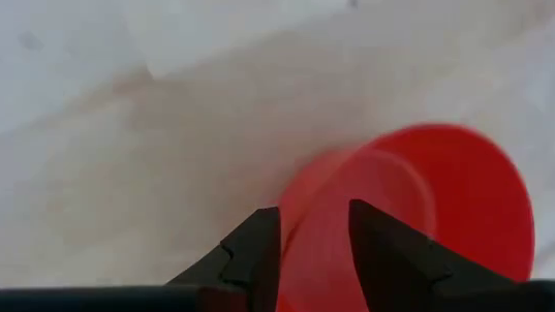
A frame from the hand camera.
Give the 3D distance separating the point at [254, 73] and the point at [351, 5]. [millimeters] 55 mm
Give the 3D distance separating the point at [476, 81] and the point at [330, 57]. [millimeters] 92 mm
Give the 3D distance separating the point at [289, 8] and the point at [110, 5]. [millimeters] 68 mm
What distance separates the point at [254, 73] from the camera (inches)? 5.4 in
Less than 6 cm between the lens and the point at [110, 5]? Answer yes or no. No
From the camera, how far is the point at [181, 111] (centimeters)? 12.8 cm
